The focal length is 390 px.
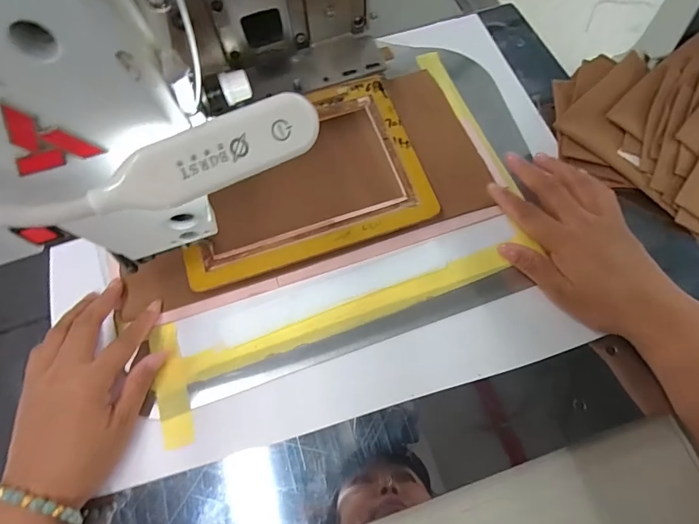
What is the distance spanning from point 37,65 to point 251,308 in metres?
0.232

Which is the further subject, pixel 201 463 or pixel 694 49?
pixel 694 49

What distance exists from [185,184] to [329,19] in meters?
0.305

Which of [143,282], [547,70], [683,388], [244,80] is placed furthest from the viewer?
[547,70]

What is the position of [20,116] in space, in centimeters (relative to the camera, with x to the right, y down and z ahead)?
(-12.9, -5.7, 15.3)

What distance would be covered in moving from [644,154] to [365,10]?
1.004ft

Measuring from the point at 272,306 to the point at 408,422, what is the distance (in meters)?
0.148

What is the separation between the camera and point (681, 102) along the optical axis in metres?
0.370

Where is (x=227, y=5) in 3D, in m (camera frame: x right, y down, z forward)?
(-0.112, -0.237, 0.361)

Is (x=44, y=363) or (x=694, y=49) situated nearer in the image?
(x=44, y=363)

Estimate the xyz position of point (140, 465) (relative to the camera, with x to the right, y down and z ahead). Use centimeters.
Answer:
(-15.8, 15.4, 29.7)

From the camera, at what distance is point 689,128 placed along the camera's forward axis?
36.4 cm

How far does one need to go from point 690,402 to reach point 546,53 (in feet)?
1.224

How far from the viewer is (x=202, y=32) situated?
1.180 feet

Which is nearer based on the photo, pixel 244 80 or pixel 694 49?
pixel 244 80

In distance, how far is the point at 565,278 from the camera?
309 millimetres

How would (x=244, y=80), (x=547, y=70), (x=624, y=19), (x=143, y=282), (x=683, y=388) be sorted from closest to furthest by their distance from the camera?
(x=244, y=80), (x=683, y=388), (x=143, y=282), (x=547, y=70), (x=624, y=19)

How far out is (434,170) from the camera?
0.390 meters

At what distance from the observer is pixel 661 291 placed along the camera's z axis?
286 mm

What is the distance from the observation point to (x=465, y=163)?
0.390 metres

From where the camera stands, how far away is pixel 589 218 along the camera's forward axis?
31.8cm

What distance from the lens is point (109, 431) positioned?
28.2 cm

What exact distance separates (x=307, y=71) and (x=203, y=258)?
0.219 metres
